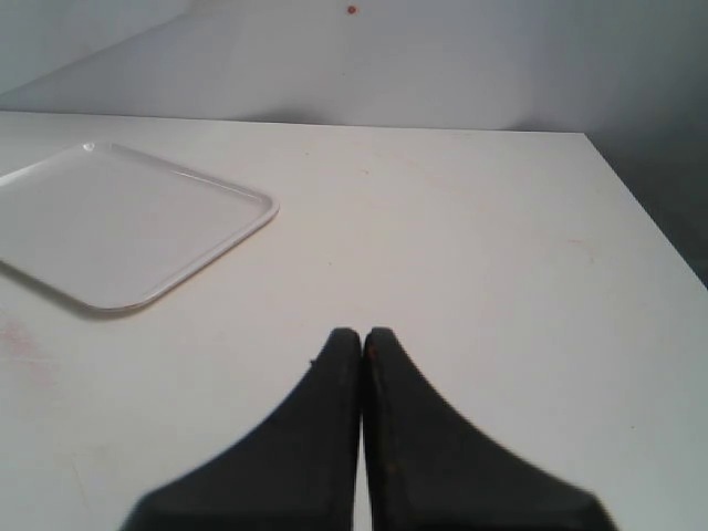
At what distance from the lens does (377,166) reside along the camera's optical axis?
596 mm

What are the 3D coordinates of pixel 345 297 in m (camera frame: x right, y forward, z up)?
(-0.005, 0.409, -0.040)

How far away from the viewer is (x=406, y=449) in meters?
0.069

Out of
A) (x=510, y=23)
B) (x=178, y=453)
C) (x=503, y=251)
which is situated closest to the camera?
(x=178, y=453)

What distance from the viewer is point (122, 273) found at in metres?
0.421

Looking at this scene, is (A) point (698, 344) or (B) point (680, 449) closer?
(B) point (680, 449)

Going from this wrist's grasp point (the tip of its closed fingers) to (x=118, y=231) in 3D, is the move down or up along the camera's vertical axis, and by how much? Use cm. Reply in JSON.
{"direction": "up", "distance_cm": 4.4}

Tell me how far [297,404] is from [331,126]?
627 millimetres

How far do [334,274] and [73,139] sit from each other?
38.2cm

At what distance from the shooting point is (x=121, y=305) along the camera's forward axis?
389mm

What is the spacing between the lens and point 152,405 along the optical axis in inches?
12.62

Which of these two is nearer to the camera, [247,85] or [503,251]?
[503,251]

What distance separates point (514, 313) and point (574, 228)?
0.489ft

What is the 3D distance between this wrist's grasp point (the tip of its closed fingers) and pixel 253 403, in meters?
0.221

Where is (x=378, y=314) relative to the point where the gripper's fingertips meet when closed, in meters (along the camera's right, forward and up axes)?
(0.017, 0.274, -0.017)

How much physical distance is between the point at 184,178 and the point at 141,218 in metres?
0.080

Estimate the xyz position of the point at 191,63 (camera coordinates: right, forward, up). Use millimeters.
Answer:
(-198, 677, 223)

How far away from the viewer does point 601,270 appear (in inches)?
17.74

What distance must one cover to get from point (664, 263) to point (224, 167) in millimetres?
425

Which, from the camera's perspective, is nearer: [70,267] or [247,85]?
[70,267]

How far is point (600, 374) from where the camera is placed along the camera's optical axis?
0.354 metres

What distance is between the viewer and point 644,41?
649 mm

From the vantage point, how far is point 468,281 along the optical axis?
1.416 feet

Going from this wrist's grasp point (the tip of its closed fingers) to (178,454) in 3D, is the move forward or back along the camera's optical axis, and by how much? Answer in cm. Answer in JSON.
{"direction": "forward", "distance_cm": 17.4}

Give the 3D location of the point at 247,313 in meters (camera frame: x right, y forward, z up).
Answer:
(-0.075, 0.389, -0.050)

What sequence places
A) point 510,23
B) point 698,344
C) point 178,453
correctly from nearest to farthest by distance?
point 178,453, point 698,344, point 510,23

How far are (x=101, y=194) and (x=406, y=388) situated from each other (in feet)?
1.651
